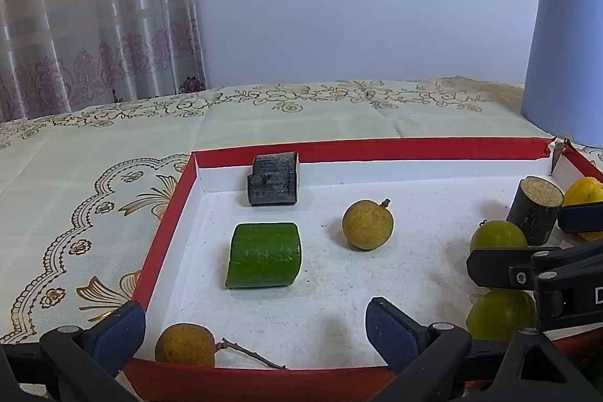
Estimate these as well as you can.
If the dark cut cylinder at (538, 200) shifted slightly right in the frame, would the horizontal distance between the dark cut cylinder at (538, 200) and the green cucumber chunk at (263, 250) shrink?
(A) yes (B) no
B
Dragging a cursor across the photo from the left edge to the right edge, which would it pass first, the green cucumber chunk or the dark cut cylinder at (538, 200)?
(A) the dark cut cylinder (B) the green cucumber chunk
B
